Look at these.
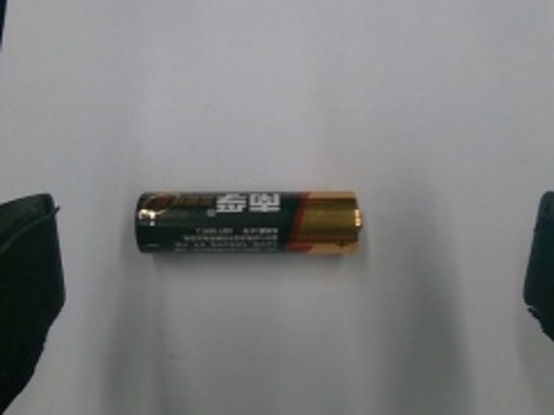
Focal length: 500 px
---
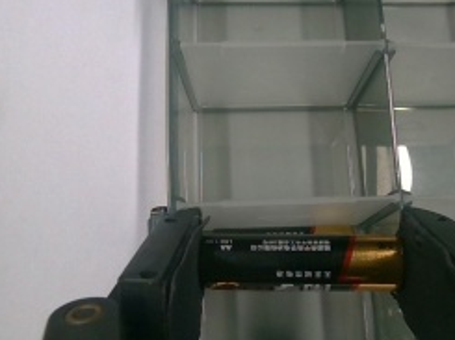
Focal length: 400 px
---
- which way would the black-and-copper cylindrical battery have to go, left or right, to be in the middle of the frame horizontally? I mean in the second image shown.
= left
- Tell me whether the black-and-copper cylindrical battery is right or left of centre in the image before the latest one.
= left
